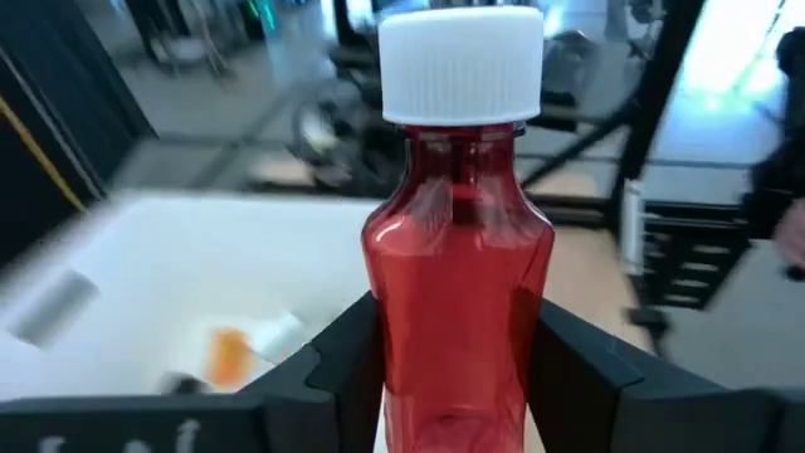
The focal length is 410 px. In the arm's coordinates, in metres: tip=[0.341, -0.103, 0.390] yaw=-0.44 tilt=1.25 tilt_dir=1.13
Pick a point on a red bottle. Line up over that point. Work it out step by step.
Red bottle: at (459, 252)
Where the gripper would land: (443, 301)
Error right in the image ≈ 0.000 m
Error up in the image ≈ -0.016 m (measured parallel to the ground, though from here the point appears above the landing spot)
Image right, in the arm's axes = (cos(yaw), sin(yaw)) = (cos(-0.44), sin(-0.44)) = (0.905, -0.426)
Image up, in the arm's axes = (-sin(yaw), cos(yaw)) = (0.426, 0.905)
Move = error right × image right + error up × image up = 0.000 × (0.905, -0.426) + (-0.016) × (0.426, 0.905) = (-0.007, -0.014) m
Target = tip + move = (0.341, -0.103) + (-0.007, -0.014) = (0.334, -0.117) m
Length of the move = √((-0.007)² + (-0.014)²) = 0.016 m
Lined up before the move (within 0.02 m)? 0.016 < 0.02, so yes
